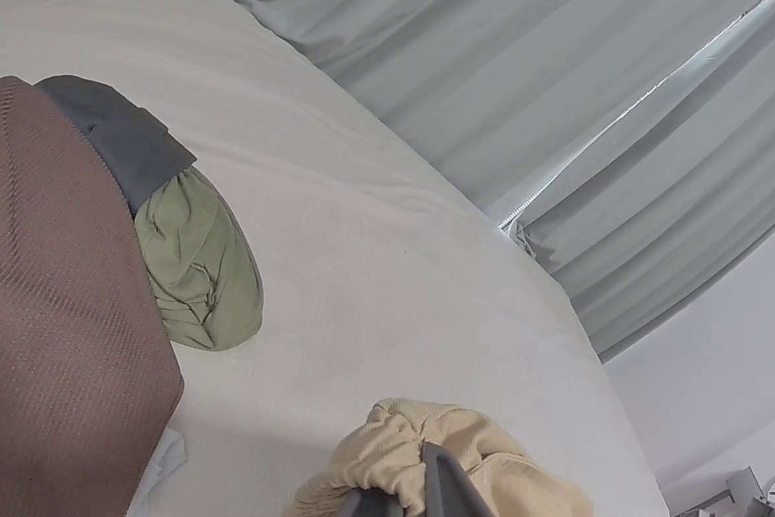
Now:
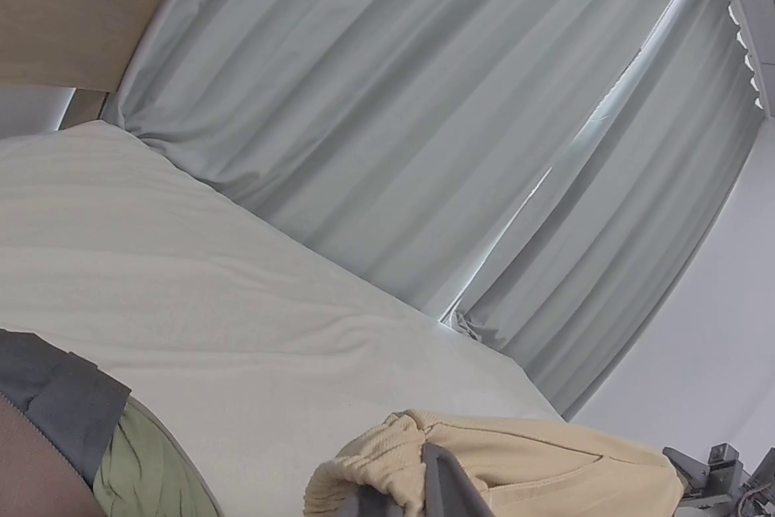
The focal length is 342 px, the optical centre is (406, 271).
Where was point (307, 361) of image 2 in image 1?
[370, 204]
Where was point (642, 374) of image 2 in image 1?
[683, 340]
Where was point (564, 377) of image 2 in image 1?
[609, 317]
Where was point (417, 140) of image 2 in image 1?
[512, 32]
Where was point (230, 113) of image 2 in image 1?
out of view
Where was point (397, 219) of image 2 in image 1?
[477, 111]
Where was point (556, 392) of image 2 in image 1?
[598, 329]
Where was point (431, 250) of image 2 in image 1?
[505, 151]
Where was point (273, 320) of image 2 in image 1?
[342, 162]
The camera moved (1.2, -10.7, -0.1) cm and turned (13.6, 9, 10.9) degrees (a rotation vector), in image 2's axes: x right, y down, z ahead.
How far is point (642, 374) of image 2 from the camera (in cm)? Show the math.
In image 1: (683, 340)
Lens distortion: too large to triangulate
Depth ~ 181.7 cm
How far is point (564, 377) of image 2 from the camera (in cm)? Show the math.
In image 1: (609, 317)
Lens distortion: too large to triangulate
Depth ~ 183.9 cm
